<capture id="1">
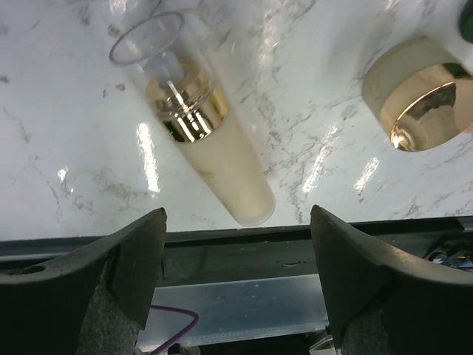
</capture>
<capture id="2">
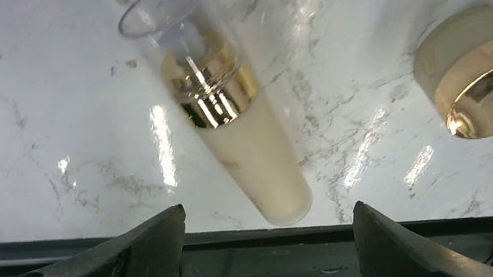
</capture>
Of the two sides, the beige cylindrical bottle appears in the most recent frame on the right.
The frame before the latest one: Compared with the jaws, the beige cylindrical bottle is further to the right in the image.
